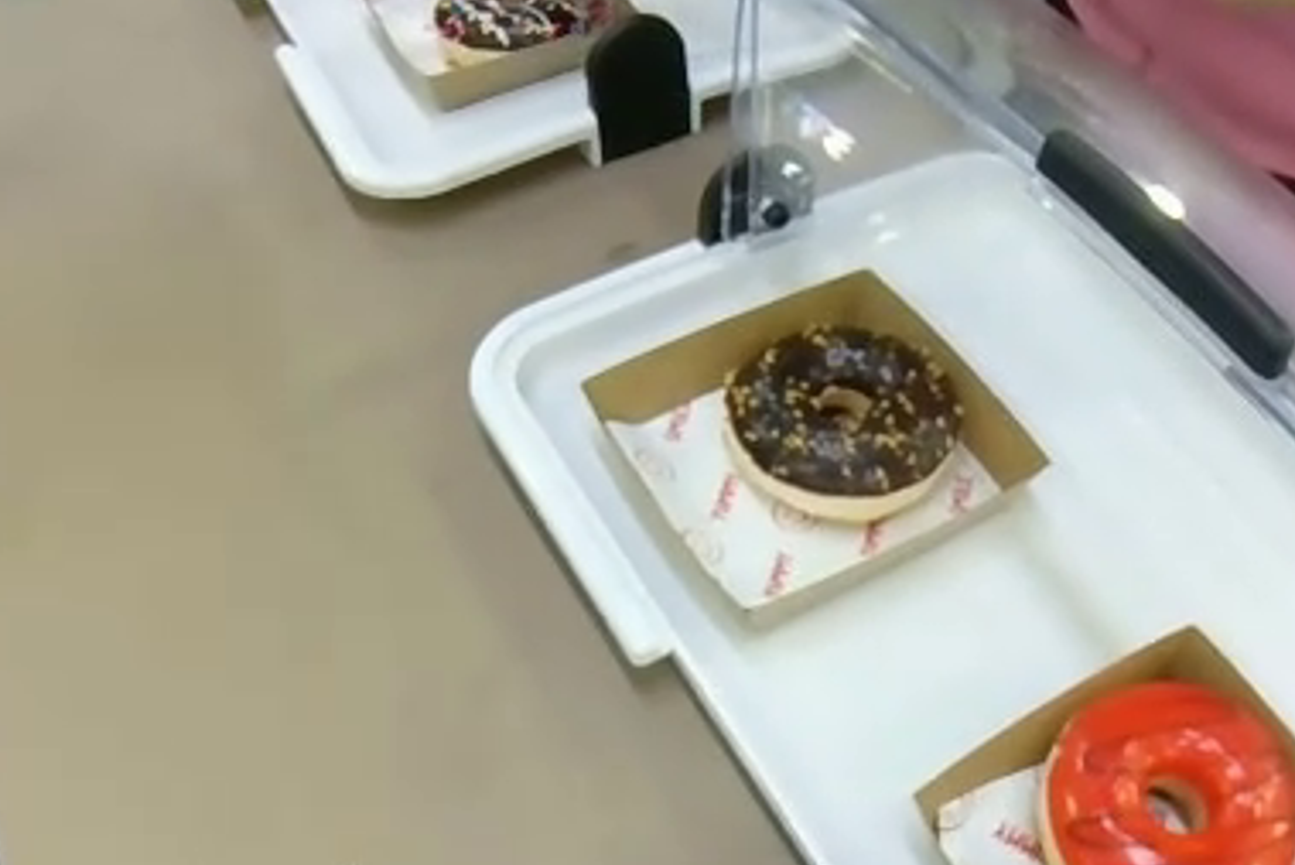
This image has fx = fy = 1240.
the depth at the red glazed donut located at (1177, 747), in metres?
0.398 metres.

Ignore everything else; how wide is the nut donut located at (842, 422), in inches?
3.6 inches.

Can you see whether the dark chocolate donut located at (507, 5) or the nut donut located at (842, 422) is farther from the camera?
The dark chocolate donut.

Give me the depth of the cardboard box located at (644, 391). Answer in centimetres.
50.7 centimetres.

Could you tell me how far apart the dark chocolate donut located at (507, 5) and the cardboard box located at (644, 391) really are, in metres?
0.298 metres.

